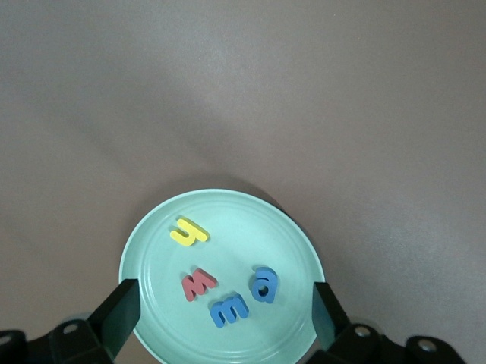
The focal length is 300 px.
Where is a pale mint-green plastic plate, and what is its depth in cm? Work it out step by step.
Location: (254, 235)
Edge pixels: (119, 276), (323, 276)
Size in the image = 323 - 119 = 204 px
Physical size ~ 19.7 cm
Depth = focal length * physical size / size in the image = 300 * 19.7 / 204 = 29.0 cm
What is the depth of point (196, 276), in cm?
29.6
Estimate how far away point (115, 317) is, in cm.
12.3
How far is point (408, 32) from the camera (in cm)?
25.4
